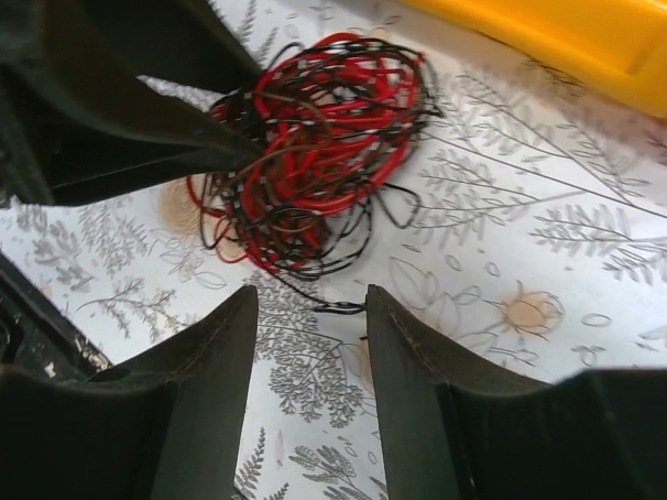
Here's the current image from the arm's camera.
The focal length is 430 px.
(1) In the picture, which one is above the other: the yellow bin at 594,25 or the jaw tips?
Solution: The yellow bin at 594,25 appears above the jaw tips in the picture.
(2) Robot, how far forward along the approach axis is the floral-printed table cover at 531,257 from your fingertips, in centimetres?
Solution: In the gripper's forward direction, the gap from the tips to the floral-printed table cover at 531,257 measures 2.1 cm.
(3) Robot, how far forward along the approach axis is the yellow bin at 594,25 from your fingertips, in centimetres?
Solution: In the gripper's forward direction, the gap from the tips to the yellow bin at 594,25 measures 4.9 cm.
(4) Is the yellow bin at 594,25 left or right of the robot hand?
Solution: The yellow bin at 594,25 is positioned to the gripper's right.
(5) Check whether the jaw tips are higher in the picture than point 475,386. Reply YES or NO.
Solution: YES.
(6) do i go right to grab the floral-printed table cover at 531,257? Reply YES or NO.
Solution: YES.
